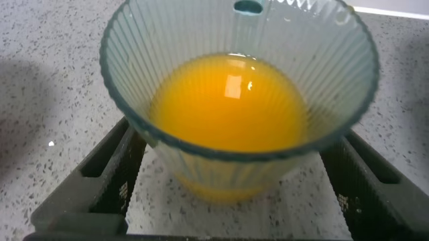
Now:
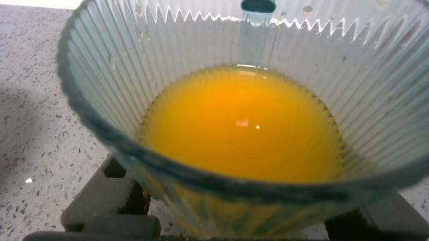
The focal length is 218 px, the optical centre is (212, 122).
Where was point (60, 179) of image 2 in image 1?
[78, 143]
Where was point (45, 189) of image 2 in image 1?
[66, 151]
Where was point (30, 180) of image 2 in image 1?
[52, 143]
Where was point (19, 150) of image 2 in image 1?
[39, 118]
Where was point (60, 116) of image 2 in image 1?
[71, 88]
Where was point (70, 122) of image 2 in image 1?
[81, 94]
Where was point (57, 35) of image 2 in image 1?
[58, 7]
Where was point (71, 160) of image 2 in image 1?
[85, 127]
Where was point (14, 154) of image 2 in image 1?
[35, 121]
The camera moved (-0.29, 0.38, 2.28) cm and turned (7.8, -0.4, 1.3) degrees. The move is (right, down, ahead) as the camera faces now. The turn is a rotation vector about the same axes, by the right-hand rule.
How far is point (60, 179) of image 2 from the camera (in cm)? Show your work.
In image 1: (78, 143)
Lens distortion: small
With the camera's turn undone = (78, 143) rotated by (-7.8, 0.4, -1.3) degrees = (78, 176)
Shift in x = 78 - 60 = 18 px
Pixels from centre = 78 - 212 = -134 px
Depth = (focal length * move right - pixels from centre * move ahead) / shift = (218 * (-0.29) - (-134) * 2.28) / 18 = (-63.22 - (-305.52)) / 18 = 242.3 / 18 = 13.5 cm
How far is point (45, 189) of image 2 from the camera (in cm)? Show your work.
In image 1: (66, 151)
Lens distortion: small
With the camera's turn undone = (66, 151) rotated by (-7.8, 0.4, -1.3) degrees = (65, 185)
Shift in x = 65 - 45 = 20 px
Pixels from centre = 65 - 212 = -147 px
Depth = (focal length * move right - pixels from centre * move ahead) / shift = (218 * (-0.29) - (-147) * 2.28) / 20 = (-63.22 - (-335.16)) / 20 = 271.94 / 20 = 13.6 cm
